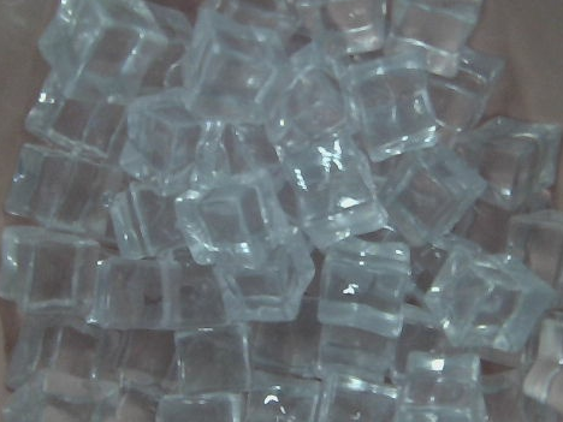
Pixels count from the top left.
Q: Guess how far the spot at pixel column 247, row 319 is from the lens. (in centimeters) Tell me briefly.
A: 16.2 centimetres from the camera.
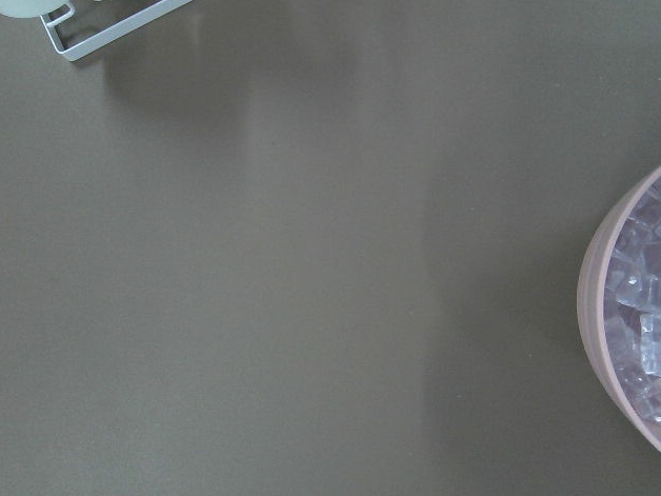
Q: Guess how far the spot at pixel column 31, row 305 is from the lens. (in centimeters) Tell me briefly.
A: 37.1 centimetres from the camera.
